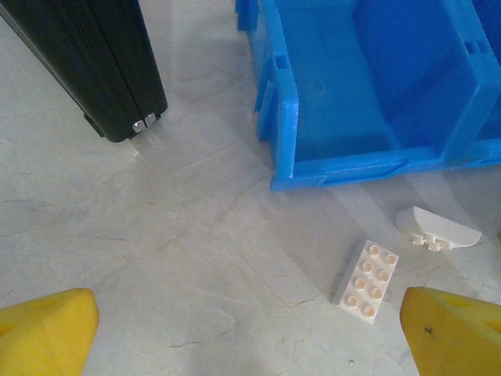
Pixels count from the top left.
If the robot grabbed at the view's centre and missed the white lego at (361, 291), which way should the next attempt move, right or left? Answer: right
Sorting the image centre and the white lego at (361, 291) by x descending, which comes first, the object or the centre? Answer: the object
